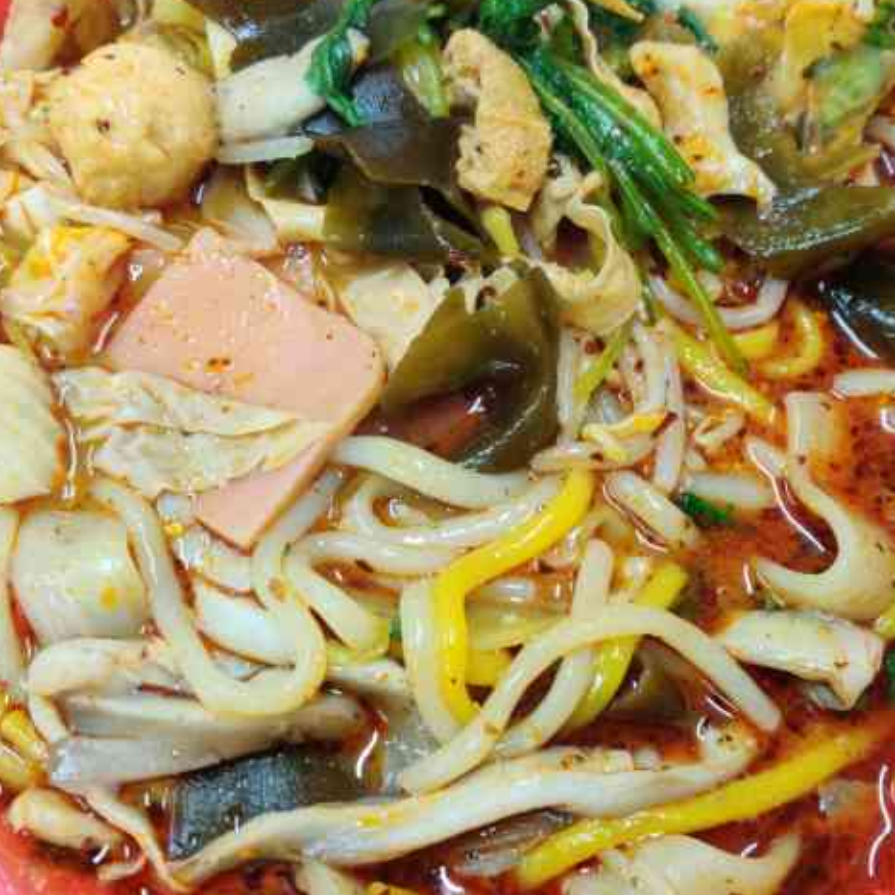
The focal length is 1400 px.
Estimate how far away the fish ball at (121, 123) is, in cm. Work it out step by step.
Edges: (132, 37), (132, 212)
True size ≈ 3.0 cm
Size in the image = 212 - 37 = 175 px
Distance from the camera = focal length * true size / size in the image = 1400 * 3.0 / 175 = 24.0 cm
